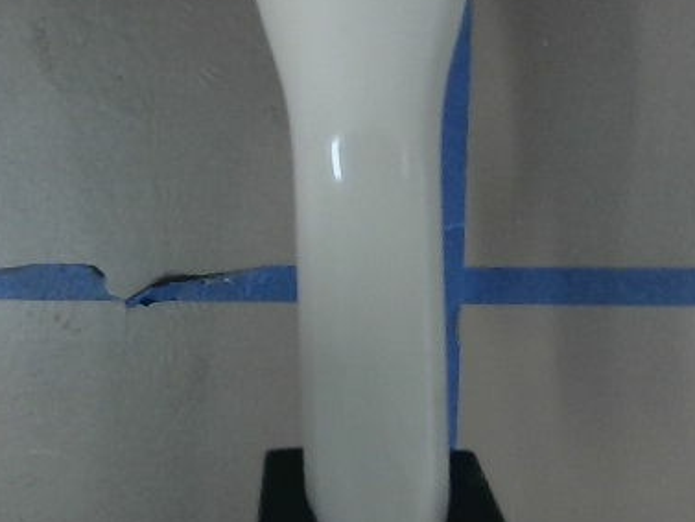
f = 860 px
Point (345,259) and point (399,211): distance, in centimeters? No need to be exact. 1
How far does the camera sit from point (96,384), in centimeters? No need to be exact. 22
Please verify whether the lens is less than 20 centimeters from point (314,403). yep
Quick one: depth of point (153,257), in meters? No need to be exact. 0.21
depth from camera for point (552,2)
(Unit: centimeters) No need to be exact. 19
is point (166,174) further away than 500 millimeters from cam nope
